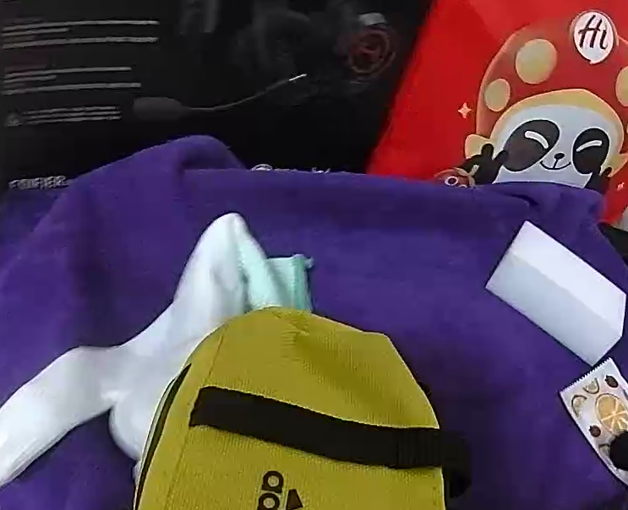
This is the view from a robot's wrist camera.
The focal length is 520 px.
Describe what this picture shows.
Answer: A yellow-green Adidas bag with a black strap, a white sock-like item, a white block and a small fruit-patterned packet lie on purple fabric, with a black printed box and a red item showing a cartoon panda behind them.
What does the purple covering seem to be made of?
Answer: Soft, fuzzy fabric
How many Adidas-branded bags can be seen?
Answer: There is one Adidas-branded bag.
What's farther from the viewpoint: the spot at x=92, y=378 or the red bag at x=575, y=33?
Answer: red bag
